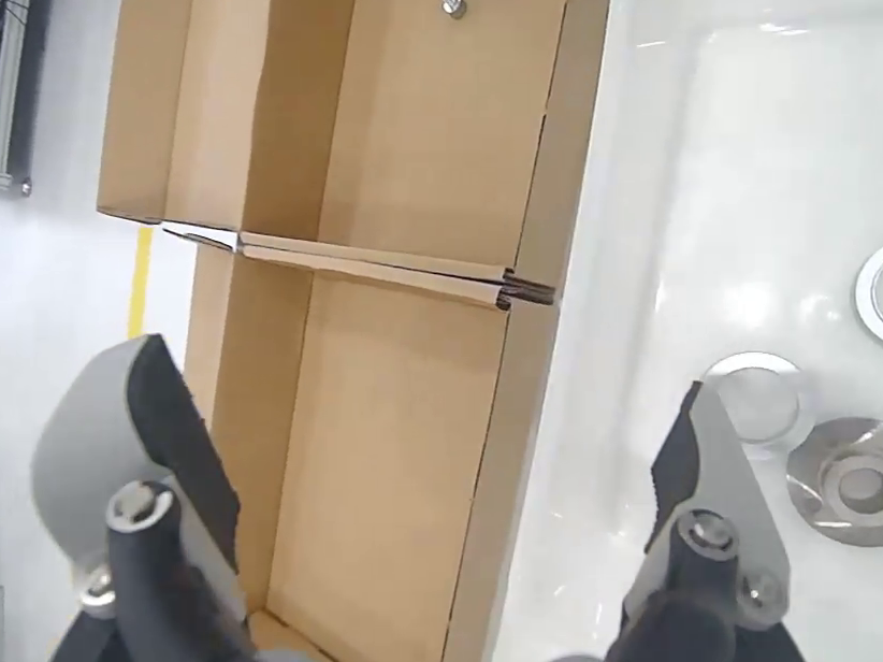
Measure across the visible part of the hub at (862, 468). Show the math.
Real size: about 5.5 cm
Opposite edges: (862, 417), (862, 546)
Apparent size = 546 - 417 = 129 px
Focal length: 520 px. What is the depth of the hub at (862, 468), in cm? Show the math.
Distance from the camera = focal length * real size / apparent size = 520 * 5.5 / 129 = 22.2 cm
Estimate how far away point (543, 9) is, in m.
0.30
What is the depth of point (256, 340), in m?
0.39
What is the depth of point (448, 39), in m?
0.34
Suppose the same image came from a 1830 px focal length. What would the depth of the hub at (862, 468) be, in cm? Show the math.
Distance from the camera = focal length * real size / apparent size = 1830 * 5.5 / 129 = 78.0 cm
